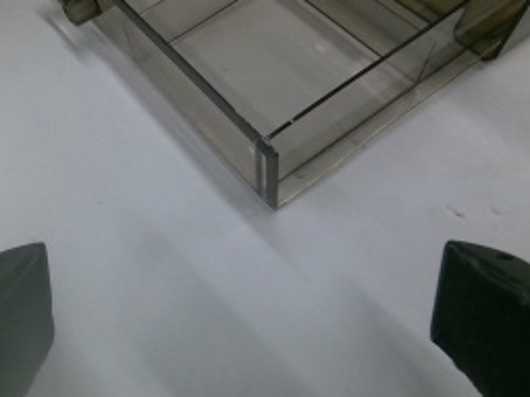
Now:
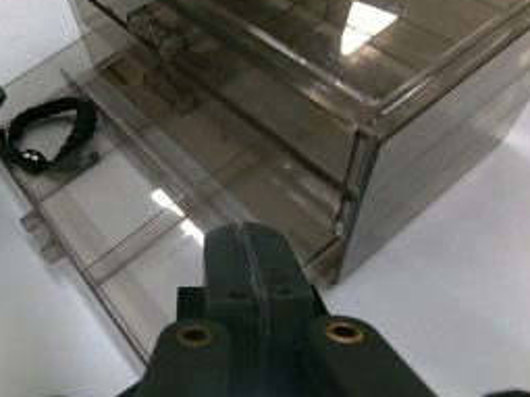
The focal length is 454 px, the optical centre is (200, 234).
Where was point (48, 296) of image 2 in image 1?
[71, 76]
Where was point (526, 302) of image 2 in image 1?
out of view
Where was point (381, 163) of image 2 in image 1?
moved
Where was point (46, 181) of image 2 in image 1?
out of view
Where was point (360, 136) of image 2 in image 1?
moved
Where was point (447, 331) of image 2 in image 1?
out of view
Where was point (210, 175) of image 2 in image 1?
out of view
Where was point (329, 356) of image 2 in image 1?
on the gripper
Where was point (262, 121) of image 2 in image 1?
out of view
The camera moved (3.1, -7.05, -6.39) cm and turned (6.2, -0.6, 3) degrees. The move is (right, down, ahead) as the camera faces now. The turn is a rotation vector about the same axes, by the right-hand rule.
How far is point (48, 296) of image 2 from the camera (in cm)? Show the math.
Same point in image 1: (71, 76)
Lens distortion: small
Corrected for the turn = (71, 76) rotated by (-6.2, 0.6, -3) degrees = (73, 136)
Parallax in y = 136 − 296 = -160 px
Pixels from centre = 136 − 234 = -98 px
Depth = (focal length × move down − pixels from centre × move ahead) / parallax = (454 × (-7.05) − (-98) × (-6.39)) / (-160) = (-3200.7 − 626.22) / (-160) = -3826.92 / (-160) = 23.9 cm
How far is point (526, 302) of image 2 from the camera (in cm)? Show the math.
Same point in image 1: out of view, so can't triangulate
Depth ≈ 20.4 cm
